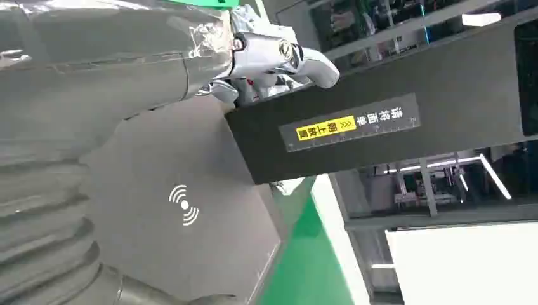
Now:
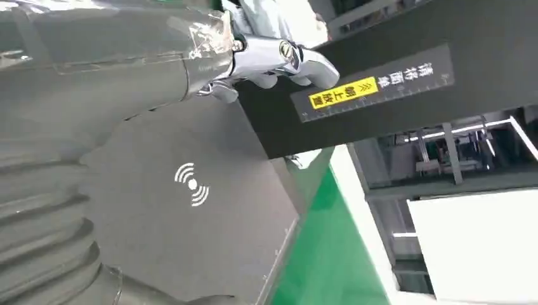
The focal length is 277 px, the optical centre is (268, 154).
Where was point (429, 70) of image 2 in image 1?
[400, 113]
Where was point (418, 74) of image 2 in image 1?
[390, 116]
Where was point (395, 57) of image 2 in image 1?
[371, 100]
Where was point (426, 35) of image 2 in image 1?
[397, 84]
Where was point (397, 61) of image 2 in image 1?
[373, 104]
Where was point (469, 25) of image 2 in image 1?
[431, 79]
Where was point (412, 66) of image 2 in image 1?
[385, 109]
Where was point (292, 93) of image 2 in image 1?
[280, 126]
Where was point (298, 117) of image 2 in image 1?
[285, 147]
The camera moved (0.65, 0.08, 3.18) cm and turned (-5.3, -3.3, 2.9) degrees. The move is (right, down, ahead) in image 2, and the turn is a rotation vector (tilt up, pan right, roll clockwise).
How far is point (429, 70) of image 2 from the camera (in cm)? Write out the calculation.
Match in image 1: (400, 113)
Lens distortion: small
With the camera's turn undone = (400, 113) rotated by (5.3, 3.3, -2.9) degrees = (420, 77)
Shift in x = 420 - 429 = -9 px, too small to triangulate
Estimated depth: about 31.9 cm
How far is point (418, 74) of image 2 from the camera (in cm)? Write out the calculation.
Match in image 1: (390, 116)
Lens distortion: small
With the camera's turn undone = (390, 116) rotated by (5.3, 3.3, -2.9) degrees = (409, 81)
Shift in x = 409 - 418 = -9 px, too small to triangulate
Estimated depth: about 32.5 cm
